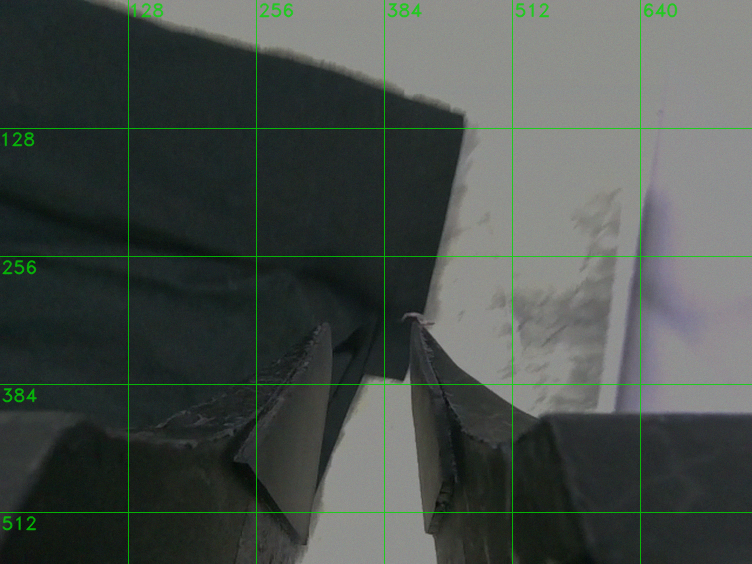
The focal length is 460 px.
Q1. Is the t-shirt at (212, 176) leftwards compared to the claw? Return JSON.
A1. {"estimate": true}

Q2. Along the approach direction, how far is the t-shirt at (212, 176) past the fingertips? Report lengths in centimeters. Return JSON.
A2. {"estimate_cm": 7.9}

